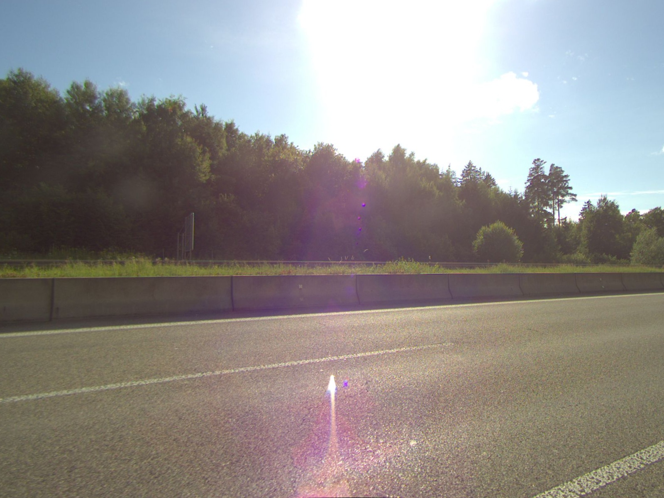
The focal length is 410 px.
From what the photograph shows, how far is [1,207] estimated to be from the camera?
3456 centimetres

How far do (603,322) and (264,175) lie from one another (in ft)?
146

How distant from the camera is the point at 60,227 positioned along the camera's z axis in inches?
1348

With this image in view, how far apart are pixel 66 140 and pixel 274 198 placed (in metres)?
21.4

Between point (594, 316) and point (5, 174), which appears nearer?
point (594, 316)

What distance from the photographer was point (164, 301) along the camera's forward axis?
30.6 ft

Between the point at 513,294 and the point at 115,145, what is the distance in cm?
3773

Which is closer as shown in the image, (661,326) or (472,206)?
(661,326)

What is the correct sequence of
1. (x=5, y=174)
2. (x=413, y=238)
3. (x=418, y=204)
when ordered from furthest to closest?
(x=418, y=204), (x=413, y=238), (x=5, y=174)

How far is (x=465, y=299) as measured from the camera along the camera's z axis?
12.5 metres

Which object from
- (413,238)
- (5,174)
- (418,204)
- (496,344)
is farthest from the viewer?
(418,204)

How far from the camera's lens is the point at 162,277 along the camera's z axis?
30.8 feet

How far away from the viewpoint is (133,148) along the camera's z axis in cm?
4086

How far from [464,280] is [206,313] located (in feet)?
28.0

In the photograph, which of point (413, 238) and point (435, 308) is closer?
point (435, 308)

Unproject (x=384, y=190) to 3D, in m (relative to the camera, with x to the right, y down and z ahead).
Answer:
(7.42, -7.87, 57.02)

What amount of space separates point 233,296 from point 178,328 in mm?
2343

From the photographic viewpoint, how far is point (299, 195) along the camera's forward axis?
174 ft

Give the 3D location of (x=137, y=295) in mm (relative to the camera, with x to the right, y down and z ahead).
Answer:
(-4203, 964, 9135)

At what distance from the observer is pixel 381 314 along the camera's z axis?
9.45 metres

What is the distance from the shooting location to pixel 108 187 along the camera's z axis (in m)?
40.8

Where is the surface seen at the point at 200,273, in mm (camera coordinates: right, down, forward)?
(-3127, 565, 9931)

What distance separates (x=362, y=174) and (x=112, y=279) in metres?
52.6
